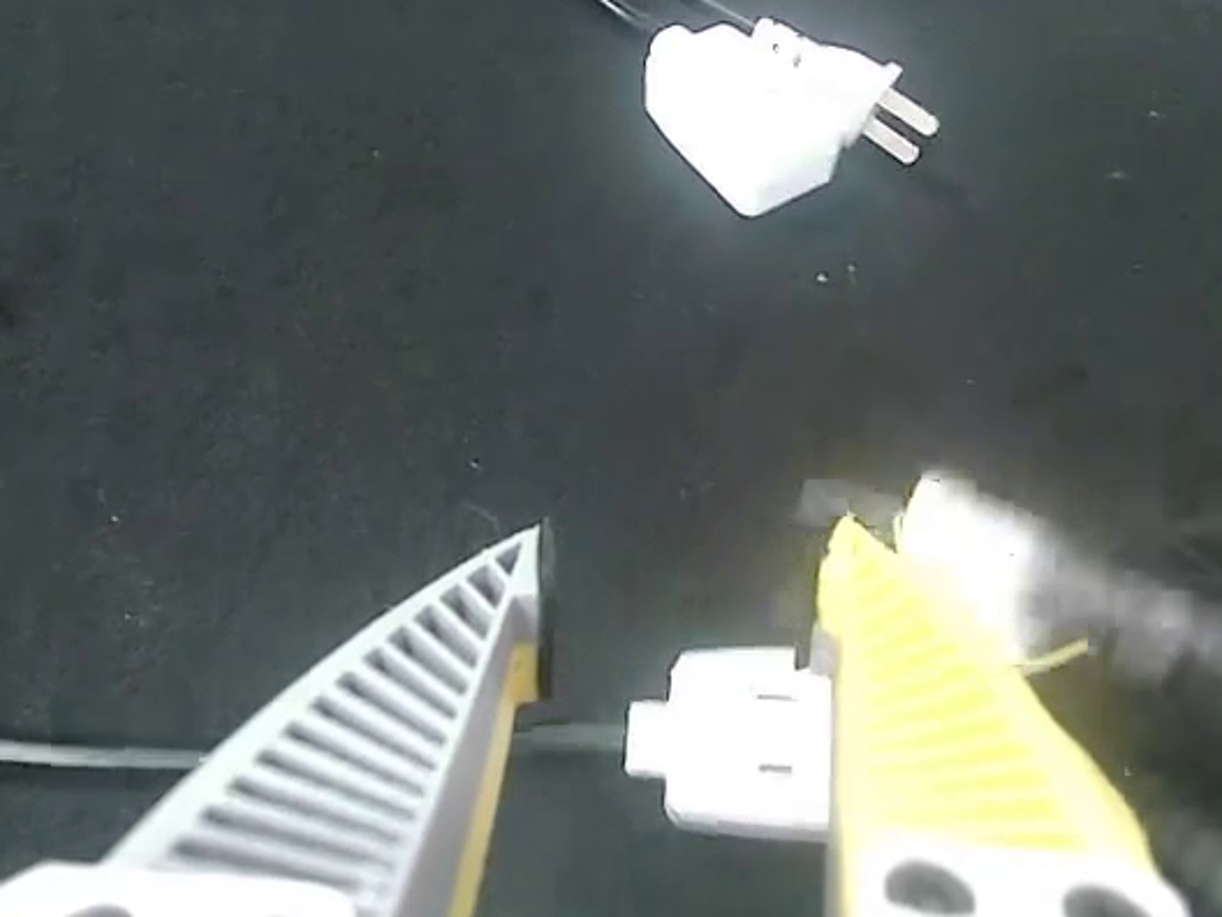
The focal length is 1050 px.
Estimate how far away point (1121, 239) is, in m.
0.271
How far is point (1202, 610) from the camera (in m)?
0.113
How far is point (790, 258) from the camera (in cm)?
25.7
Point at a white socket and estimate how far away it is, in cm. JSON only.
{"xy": [739, 739], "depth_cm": 17.9}
